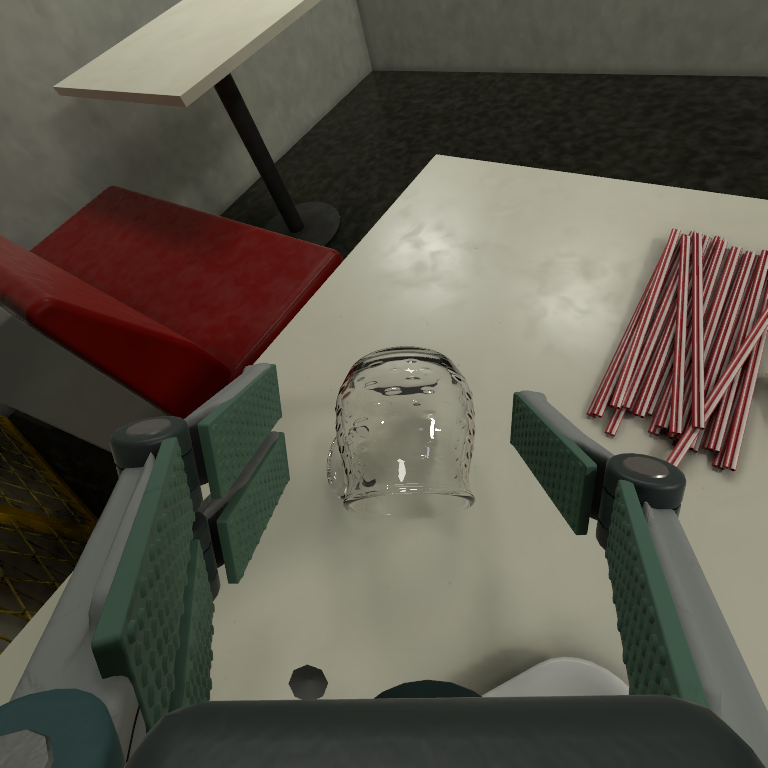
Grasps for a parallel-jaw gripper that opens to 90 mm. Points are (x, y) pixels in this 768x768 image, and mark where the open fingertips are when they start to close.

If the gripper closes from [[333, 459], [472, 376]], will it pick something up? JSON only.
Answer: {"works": true}

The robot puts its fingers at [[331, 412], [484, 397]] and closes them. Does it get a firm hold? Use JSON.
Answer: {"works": true}

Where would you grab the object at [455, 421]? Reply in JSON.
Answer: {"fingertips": [[325, 440], [487, 422]]}

